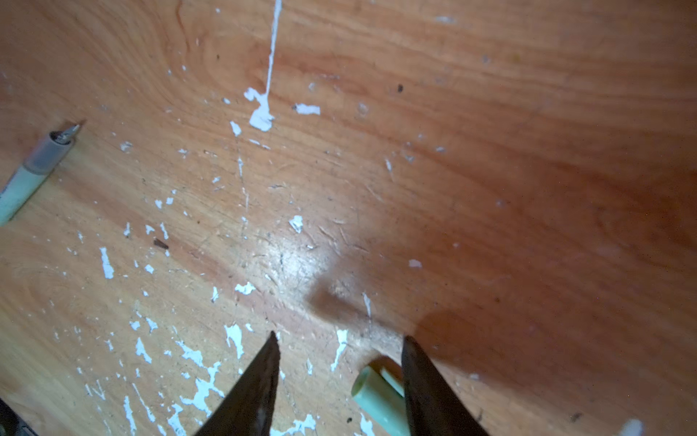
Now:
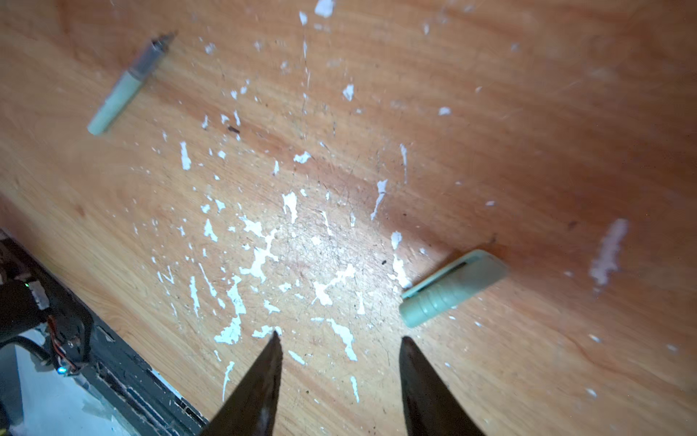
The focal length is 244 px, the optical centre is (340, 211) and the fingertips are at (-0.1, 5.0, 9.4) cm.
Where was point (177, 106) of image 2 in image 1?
[92, 206]
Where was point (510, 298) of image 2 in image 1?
out of view
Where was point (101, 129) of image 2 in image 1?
[4, 219]
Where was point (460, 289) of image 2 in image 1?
out of view
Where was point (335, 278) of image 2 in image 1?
[292, 427]
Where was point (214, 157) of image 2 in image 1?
[140, 270]
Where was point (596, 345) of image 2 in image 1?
out of view
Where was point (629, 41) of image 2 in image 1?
[643, 220]
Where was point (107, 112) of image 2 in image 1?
[6, 205]
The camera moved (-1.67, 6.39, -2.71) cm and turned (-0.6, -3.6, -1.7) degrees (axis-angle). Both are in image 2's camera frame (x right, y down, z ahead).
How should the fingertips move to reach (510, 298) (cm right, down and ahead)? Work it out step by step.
Same point in image 1: out of view, so can't triangulate
Depth ≈ 12.3 cm
Right of the camera ≈ 8.6 cm
Down from the camera ≈ 4.1 cm
From the fingertips = (right, down, depth) - fingertips = (8.6, 4.1, 12.3) - (-0.1, 5.0, 9.4) = (8.7, -0.9, 2.9) cm
Between the fingers? no
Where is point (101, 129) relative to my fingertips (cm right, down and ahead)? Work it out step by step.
Same point in image 1: (4, 219)
Lens distortion: small, but non-square pixels can throw off triangulation
Depth ≈ 21.1 cm
Right of the camera ≈ -20.7 cm
Down from the camera ≈ -6.6 cm
From the fingertips = (right, down, depth) - fingertips = (-20.7, -6.6, 21.1) - (-0.1, 5.0, 9.4) = (-20.6, -11.6, 11.7) cm
Between the fingers? no
